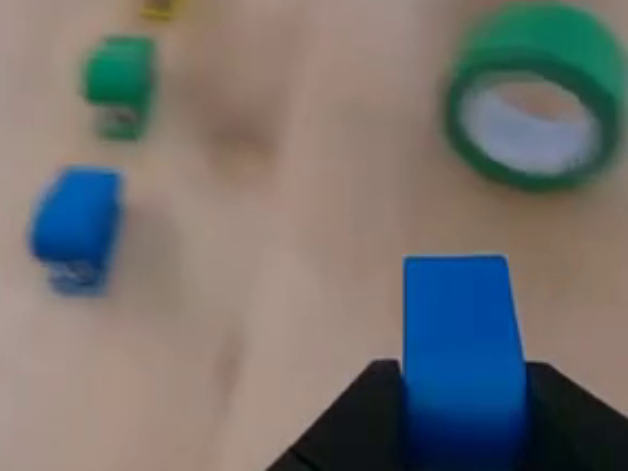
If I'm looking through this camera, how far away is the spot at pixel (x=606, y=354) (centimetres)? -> 21.5 centimetres.
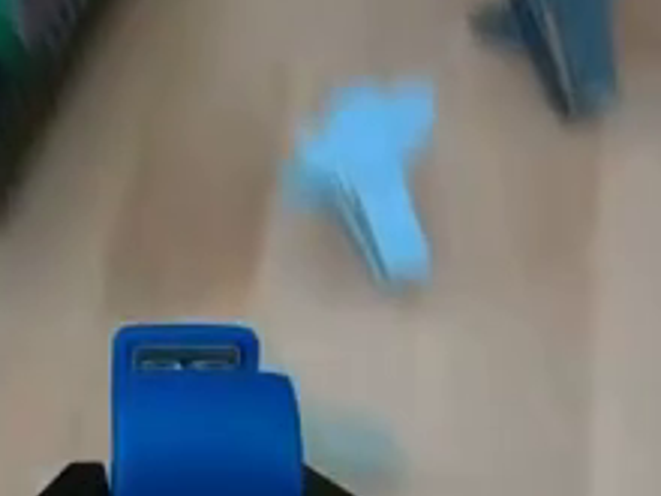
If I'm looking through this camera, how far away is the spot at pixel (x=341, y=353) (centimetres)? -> 28.3 centimetres.
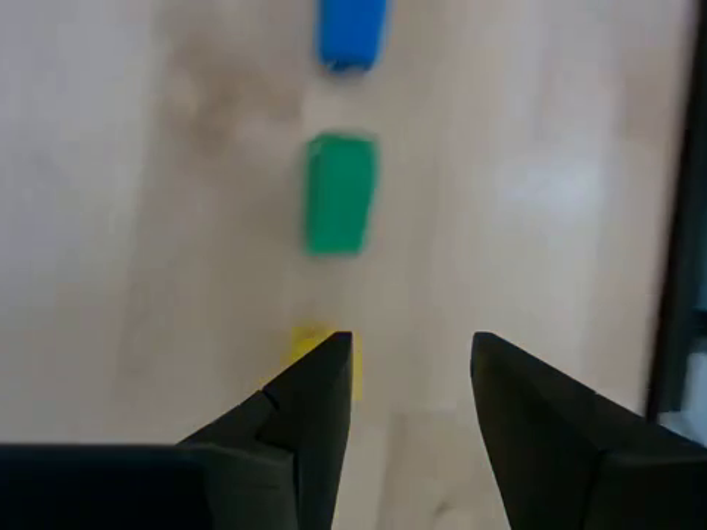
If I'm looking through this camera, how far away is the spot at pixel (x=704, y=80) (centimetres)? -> 24.5 centimetres.
